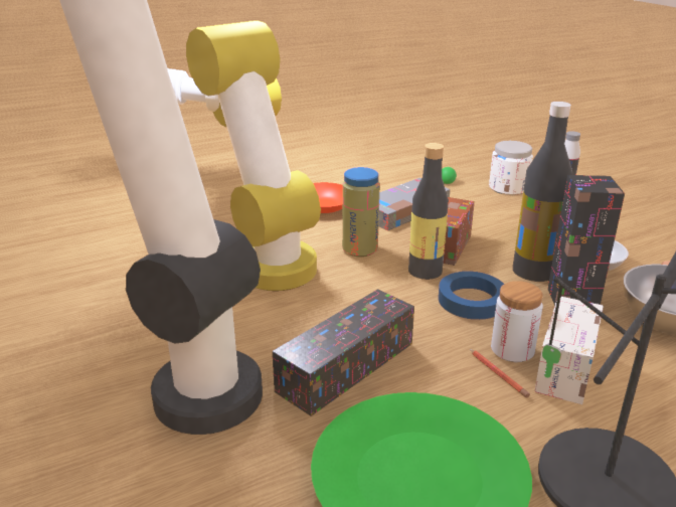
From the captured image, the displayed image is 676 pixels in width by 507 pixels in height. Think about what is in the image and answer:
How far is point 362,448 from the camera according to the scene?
798 millimetres

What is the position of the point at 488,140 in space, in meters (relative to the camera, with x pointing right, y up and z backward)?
(0.407, 0.306, -1.803)

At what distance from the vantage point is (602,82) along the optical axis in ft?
7.740

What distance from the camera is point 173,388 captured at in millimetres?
851

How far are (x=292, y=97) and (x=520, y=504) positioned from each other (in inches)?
66.26

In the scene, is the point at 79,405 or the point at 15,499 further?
the point at 79,405

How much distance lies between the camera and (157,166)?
27.93 inches

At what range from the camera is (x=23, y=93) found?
217.7 centimetres

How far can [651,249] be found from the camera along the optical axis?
1251 millimetres

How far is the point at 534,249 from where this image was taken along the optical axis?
3.684 ft

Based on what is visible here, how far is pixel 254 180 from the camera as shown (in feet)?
3.533

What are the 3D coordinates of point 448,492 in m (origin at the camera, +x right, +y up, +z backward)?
(0.122, -0.265, -0.741)

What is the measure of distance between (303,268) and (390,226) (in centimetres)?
26.7

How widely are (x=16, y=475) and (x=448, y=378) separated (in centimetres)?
54.1

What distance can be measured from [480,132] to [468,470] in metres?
1.266

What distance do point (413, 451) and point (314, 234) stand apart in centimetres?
59.2

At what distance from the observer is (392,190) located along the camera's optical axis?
1.403m

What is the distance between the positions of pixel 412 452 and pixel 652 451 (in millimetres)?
282

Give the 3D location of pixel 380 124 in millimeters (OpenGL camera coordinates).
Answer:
(123, 371, -1920)

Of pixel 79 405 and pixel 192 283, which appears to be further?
pixel 79 405
